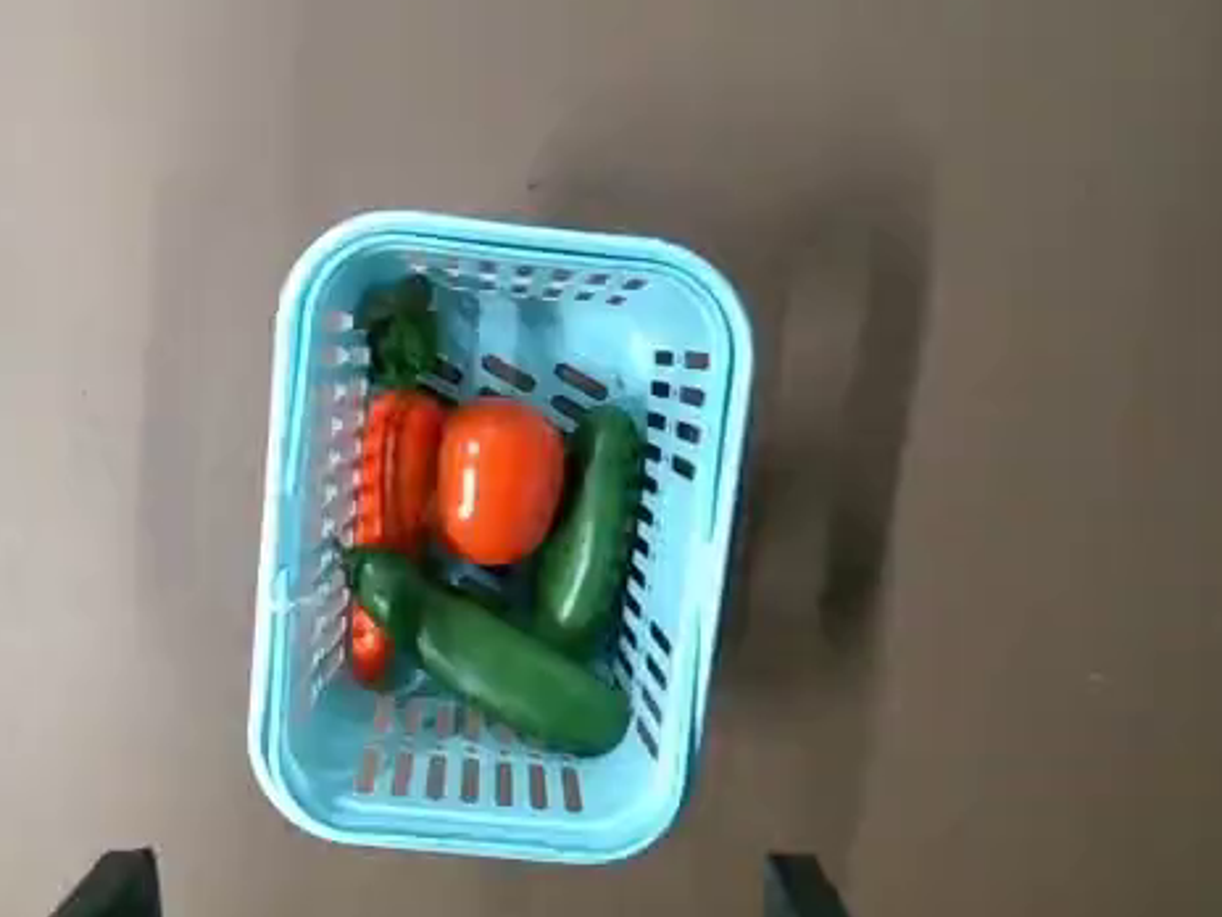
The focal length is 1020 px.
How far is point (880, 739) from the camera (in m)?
0.617
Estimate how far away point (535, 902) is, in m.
0.626
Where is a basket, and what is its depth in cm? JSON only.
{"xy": [564, 322], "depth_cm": 57.0}
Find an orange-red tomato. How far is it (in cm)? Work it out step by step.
Position in the image: (501, 449)
Edges: (500, 399), (500, 565)
Size in the image = 565 − 399 = 166 px
Actual size ≈ 8.5 cm
Depth = focal length × actual size ÷ size in the image = 1020 × 8.5 ÷ 166 = 52.2 cm
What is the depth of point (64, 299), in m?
0.560
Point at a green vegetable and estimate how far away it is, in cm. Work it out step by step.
Position in the image: (530, 686)
Edges: (349, 575), (617, 741)
Size in the image = √((617 − 349)² + (741 − 575)²) = 315 px
Actual size ≈ 16.3 cm
Depth = focal length × actual size ÷ size in the image = 1020 × 16.3 ÷ 315 = 52.8 cm
